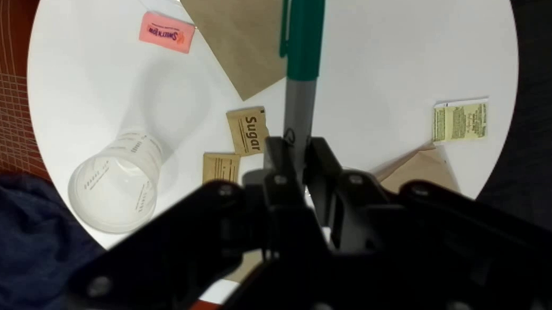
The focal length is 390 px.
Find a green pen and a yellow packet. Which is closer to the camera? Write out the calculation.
Green pen: at (307, 8), depth ≈ 13.9 cm
Yellow packet: at (460, 121), depth ≈ 47.9 cm
Comparison: 13.9 < 47.9
Answer: green pen
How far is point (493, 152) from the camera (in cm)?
49.3
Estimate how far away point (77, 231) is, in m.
0.788
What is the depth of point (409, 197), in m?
0.118
